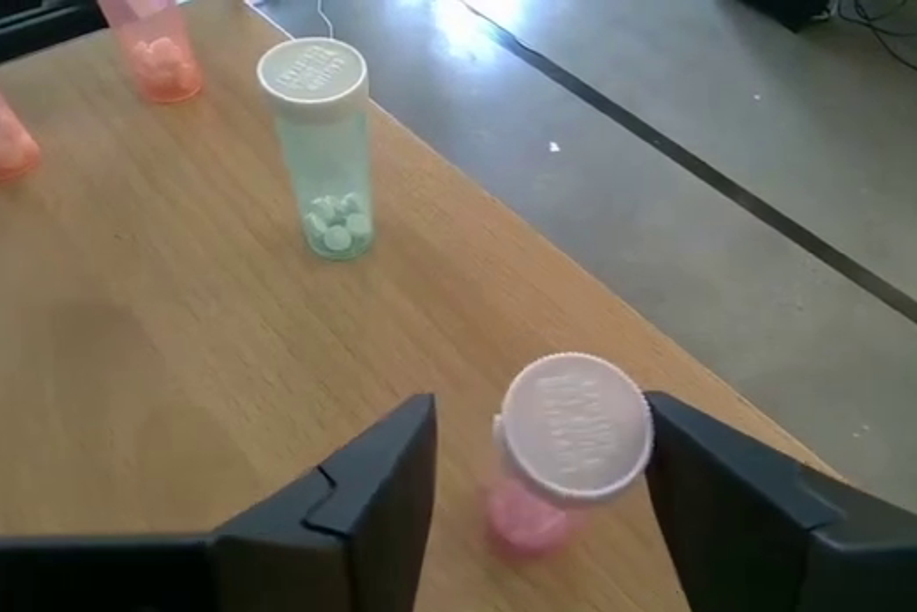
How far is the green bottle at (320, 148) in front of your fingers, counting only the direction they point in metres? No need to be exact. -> 0.06 meters.
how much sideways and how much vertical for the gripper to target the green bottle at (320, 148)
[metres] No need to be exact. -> Left 0.06 meters, up 0.04 meters.
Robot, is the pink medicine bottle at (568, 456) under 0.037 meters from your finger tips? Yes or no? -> Yes.
